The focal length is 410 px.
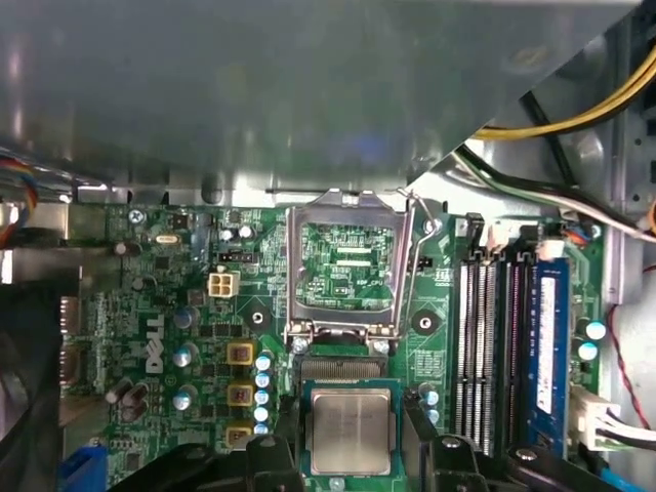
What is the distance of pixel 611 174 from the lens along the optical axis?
191mm

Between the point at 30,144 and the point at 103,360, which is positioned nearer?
the point at 30,144

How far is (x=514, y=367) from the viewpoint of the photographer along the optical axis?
17.6cm

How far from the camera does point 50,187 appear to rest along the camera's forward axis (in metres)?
0.177

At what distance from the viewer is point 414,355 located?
0.598ft

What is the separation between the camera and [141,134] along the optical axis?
9.9 centimetres

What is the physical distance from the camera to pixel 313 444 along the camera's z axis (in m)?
0.148

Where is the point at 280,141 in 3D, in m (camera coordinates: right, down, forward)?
(-0.012, -0.027, 0.102)

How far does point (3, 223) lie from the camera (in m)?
0.149

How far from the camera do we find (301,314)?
17.9 centimetres

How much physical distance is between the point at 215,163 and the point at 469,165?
10.5 cm

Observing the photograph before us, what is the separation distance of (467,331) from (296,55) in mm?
155

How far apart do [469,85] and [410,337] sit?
136mm

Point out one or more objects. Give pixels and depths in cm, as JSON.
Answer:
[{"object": "cpu", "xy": [352, 426], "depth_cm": 14.9}]

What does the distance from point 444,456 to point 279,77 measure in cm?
9.8

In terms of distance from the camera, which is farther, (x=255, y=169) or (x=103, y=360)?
(x=103, y=360)

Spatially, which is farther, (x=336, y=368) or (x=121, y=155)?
(x=336, y=368)

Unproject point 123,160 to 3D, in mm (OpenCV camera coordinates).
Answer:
(-67, -30, 131)
